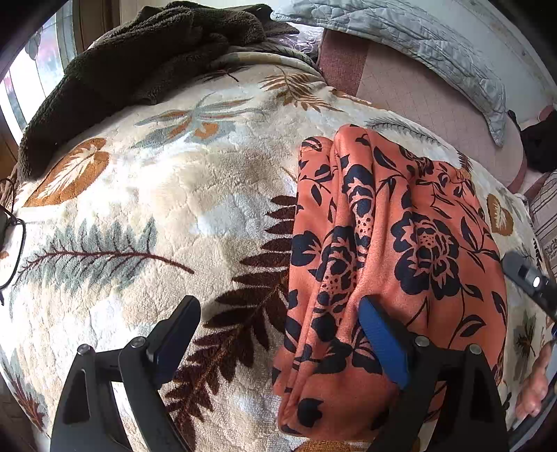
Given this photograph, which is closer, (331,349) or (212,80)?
(331,349)

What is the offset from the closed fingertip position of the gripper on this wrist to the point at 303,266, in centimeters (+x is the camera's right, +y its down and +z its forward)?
(1.6, -1.8, 0.1)

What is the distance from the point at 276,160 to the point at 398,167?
0.112m

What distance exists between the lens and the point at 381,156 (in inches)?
5.66

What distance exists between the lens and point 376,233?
11.2 cm

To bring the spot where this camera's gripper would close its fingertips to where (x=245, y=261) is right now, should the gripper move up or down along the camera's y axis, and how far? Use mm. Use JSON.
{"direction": "up", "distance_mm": 20}

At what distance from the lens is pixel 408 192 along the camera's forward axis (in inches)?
4.97

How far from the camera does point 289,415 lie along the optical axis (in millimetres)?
72

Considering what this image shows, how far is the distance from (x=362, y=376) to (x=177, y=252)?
131mm

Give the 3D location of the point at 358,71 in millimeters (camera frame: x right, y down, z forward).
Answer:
(179, -372, 338)

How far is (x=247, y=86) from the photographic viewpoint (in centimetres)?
27.1

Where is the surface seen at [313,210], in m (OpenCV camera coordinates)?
(0.027, -0.021, 0.153)

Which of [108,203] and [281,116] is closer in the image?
[108,203]

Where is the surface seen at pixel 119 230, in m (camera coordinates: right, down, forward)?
(-0.127, -0.007, 0.138)

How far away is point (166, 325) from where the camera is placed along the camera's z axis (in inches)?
3.12

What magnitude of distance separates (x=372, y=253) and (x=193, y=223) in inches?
4.55

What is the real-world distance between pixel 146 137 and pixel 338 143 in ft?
0.686

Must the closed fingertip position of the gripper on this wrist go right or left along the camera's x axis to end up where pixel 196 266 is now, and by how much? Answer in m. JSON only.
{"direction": "left", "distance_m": 0.052}

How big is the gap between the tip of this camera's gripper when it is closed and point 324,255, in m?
0.038

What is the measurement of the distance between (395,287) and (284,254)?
0.262 ft

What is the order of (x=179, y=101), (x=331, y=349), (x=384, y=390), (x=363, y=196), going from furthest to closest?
(x=179, y=101) > (x=363, y=196) > (x=331, y=349) > (x=384, y=390)

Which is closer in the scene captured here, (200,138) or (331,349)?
(331,349)

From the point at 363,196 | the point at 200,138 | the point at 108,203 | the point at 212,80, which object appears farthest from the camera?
the point at 212,80

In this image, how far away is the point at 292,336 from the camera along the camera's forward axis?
0.108m

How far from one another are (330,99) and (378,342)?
36.8 cm

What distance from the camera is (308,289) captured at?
0.397ft

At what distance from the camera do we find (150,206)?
14.7 centimetres
